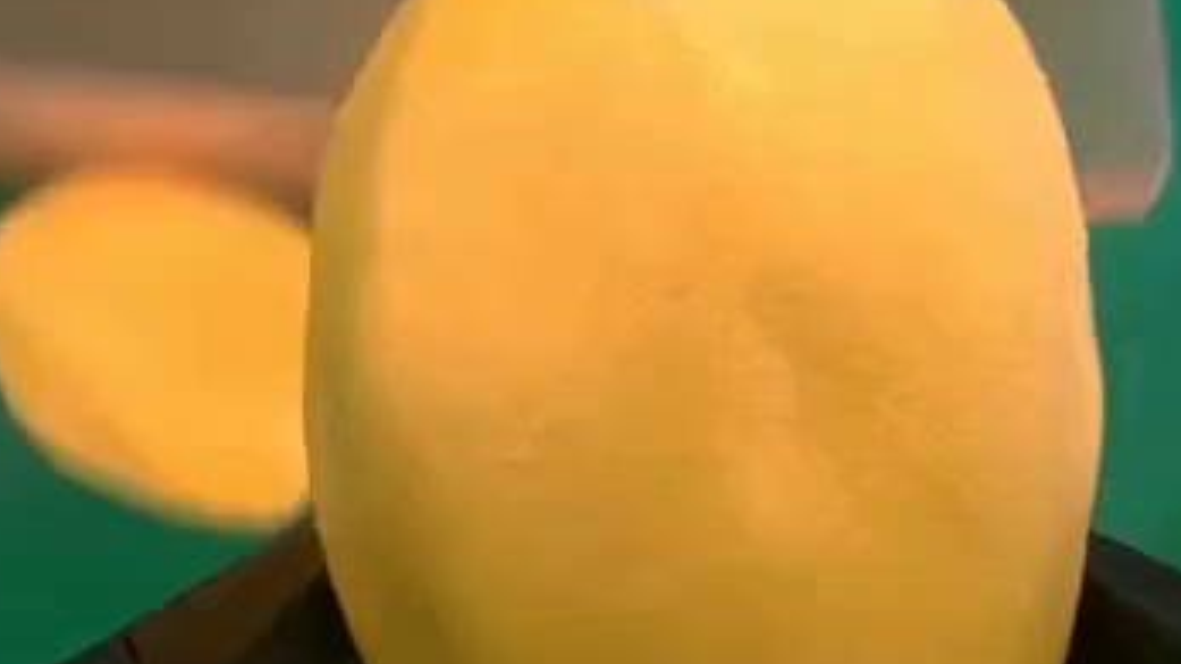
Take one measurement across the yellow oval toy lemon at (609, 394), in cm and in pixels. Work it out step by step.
True size: about 5.7 cm
Edge pixels: (311, 394), (1101, 394)
Apparent size = 1101 - 311 = 790 px
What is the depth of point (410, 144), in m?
0.076
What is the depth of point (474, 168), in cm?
7.4
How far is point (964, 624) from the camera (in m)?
0.076
